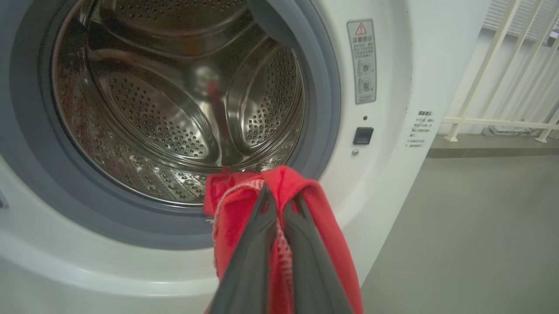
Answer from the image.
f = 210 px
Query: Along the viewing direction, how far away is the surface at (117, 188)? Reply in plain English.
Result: The camera is 11.4in from the surface at (117, 188).
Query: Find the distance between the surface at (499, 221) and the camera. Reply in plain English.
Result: Depth: 34.9in.
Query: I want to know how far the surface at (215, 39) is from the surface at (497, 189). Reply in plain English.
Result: It's about 60.9in.
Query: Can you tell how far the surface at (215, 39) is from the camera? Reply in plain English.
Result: The depth is 18.6in.
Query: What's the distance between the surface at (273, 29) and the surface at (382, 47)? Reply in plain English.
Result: The distance is about 4.4in.
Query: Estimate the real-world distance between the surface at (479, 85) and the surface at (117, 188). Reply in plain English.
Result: roughly 74.2in
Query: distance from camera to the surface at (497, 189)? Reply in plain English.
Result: Estimated at 44.1in.
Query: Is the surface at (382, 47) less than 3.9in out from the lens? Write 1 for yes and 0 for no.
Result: 0
